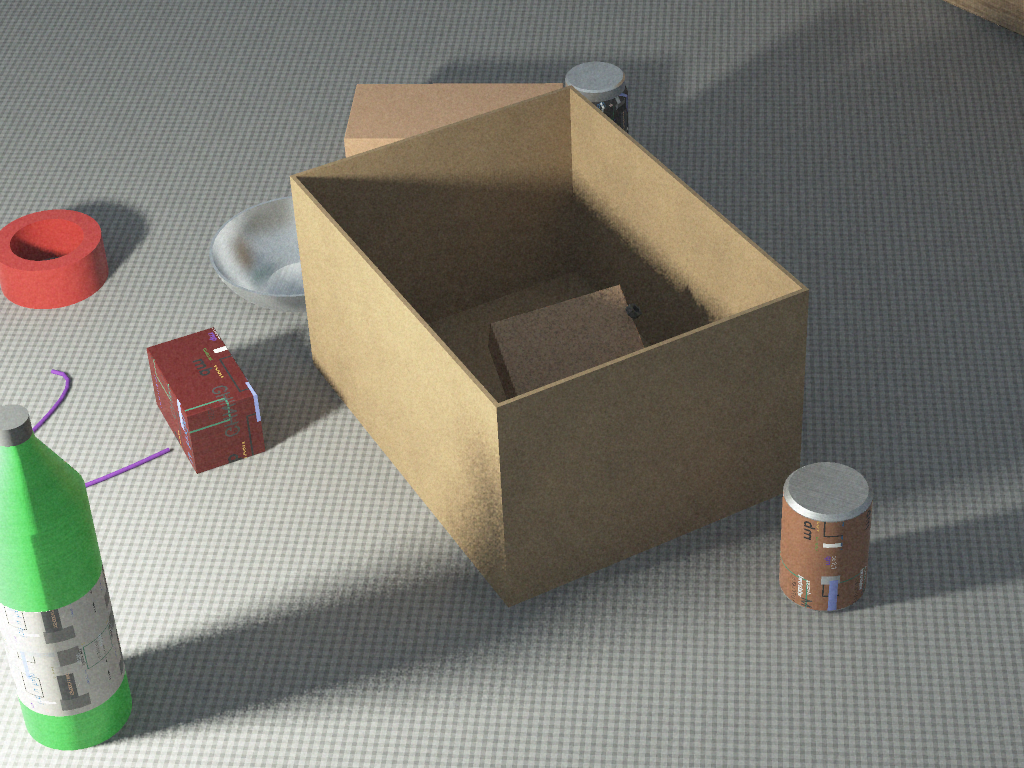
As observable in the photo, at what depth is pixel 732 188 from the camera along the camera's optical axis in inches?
92.56

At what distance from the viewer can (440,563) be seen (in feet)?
6.247

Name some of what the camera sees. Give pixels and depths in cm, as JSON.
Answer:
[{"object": "bottle", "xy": [55, 597], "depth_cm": 164.8}, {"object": "box", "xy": [206, 400], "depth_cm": 198.7}]

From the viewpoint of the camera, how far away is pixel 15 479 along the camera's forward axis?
1.598 meters

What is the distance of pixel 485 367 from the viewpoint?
2.116 m

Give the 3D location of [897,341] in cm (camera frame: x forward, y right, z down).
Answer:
(212.6, 37.8, -4.2)

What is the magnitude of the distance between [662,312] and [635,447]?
289 millimetres

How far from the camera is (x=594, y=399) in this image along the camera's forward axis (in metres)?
1.771

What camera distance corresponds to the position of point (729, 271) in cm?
193.5

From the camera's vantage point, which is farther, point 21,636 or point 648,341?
point 648,341

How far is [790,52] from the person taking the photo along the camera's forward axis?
2.574 m

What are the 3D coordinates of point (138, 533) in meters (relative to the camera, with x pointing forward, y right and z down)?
(1.952, -0.336, 0.134)

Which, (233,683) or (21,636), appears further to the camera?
(233,683)

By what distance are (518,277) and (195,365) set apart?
1.184ft

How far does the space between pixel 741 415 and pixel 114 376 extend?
64.6cm

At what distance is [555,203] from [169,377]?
17.00 inches

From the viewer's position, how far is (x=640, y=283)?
210.8 centimetres

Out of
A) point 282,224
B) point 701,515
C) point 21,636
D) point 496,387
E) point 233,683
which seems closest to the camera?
point 21,636
